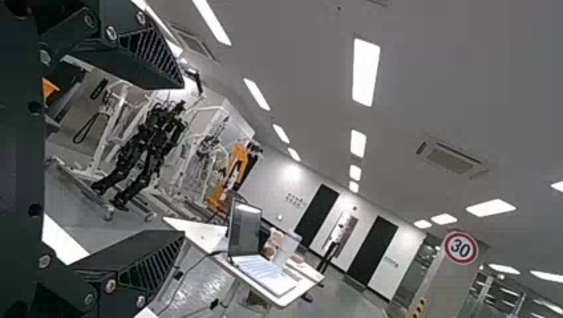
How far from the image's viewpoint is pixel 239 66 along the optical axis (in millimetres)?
5290

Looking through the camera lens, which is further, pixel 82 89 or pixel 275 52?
pixel 82 89

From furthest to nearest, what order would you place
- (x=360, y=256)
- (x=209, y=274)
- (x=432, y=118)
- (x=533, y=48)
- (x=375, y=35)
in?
(x=360, y=256) → (x=432, y=118) → (x=209, y=274) → (x=375, y=35) → (x=533, y=48)

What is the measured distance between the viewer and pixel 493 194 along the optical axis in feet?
14.042

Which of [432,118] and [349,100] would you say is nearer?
[432,118]

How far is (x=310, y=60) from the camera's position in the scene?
3.740 meters

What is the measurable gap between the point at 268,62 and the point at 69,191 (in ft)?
10.167

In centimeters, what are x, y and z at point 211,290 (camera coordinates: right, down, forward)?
(-69.6, 125.3, 269.0)

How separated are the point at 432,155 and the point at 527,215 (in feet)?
5.634

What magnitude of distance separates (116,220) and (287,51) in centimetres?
285.4

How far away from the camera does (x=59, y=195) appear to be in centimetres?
263.0

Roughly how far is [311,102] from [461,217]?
407.7 centimetres

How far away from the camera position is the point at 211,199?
6.226 meters

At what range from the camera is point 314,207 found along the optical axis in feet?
23.842

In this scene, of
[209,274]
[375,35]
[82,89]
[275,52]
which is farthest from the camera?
[82,89]

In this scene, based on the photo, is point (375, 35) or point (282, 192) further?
point (282, 192)

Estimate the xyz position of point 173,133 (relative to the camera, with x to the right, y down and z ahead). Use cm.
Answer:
(-129.4, -28.2, 330.3)

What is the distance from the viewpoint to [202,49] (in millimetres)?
5400

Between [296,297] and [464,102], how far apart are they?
2.646 m

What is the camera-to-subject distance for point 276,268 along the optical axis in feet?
4.613

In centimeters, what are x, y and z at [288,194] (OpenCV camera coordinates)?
(6.9, 92.2, 729.4)

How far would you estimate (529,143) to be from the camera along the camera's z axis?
284.9 cm

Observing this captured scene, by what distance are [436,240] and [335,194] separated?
115.48 inches
